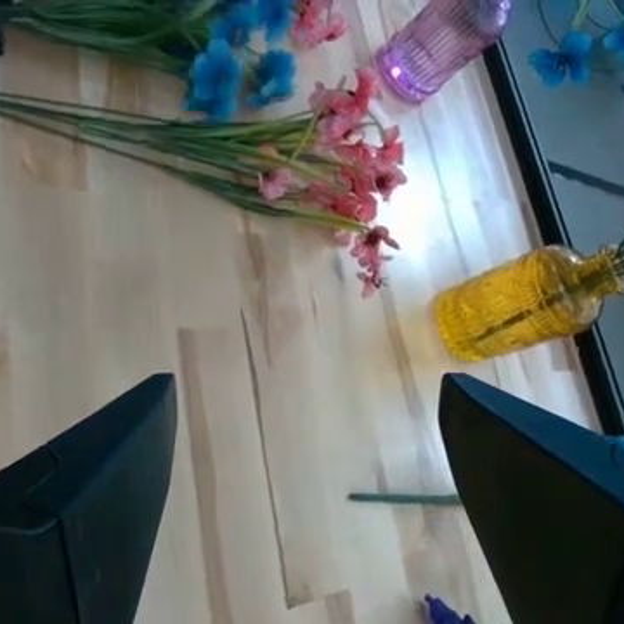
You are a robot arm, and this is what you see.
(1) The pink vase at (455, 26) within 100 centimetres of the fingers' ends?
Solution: Yes.
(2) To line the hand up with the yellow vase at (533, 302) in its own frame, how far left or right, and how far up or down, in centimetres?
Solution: Right 16.8 centimetres and down 7.5 centimetres.
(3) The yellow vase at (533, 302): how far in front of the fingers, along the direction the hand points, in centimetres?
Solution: 26.0 centimetres.
